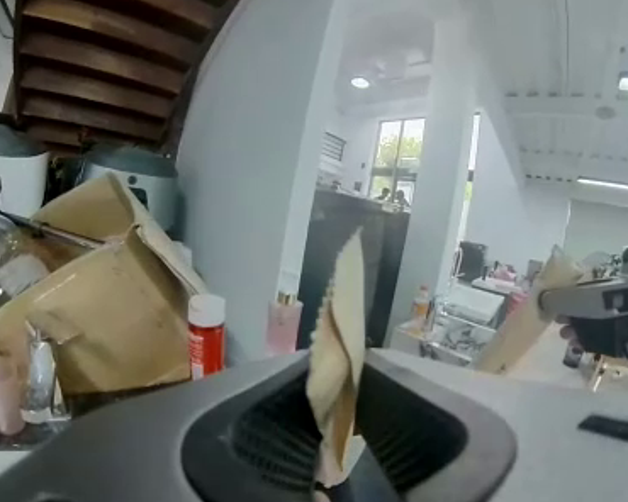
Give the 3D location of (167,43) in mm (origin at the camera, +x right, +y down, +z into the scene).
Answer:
(-981, -1297, 1236)

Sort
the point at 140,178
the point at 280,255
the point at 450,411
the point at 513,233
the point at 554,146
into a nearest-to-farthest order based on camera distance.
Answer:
the point at 450,411
the point at 280,255
the point at 140,178
the point at 554,146
the point at 513,233

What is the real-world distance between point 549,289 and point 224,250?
1205 mm

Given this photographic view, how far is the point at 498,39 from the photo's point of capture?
4.789 ft

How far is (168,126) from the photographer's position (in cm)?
190.3

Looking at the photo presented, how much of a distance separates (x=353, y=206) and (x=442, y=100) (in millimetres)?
934

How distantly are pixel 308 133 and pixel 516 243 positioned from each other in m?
5.866

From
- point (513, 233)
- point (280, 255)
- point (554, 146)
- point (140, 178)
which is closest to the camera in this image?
point (280, 255)

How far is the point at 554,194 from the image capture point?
4.008 metres

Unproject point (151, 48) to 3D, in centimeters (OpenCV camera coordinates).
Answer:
(-105.5, -123.3, 119.6)

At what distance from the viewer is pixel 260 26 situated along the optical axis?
3.682 feet

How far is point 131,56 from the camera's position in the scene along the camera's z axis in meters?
1.274

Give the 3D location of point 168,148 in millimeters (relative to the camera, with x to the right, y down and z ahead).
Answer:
(-1329, -899, 2072)

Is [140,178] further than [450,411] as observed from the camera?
Yes

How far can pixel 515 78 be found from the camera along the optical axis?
1.887 meters

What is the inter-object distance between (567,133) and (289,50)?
4.203m

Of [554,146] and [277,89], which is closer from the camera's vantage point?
[277,89]

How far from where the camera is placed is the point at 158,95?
164.8 centimetres

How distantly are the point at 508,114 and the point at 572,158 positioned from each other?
233.6cm

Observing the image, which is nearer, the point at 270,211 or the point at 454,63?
the point at 270,211

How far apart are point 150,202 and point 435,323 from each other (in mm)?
1602

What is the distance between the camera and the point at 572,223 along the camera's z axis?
3.824 m

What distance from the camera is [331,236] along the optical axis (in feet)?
3.600
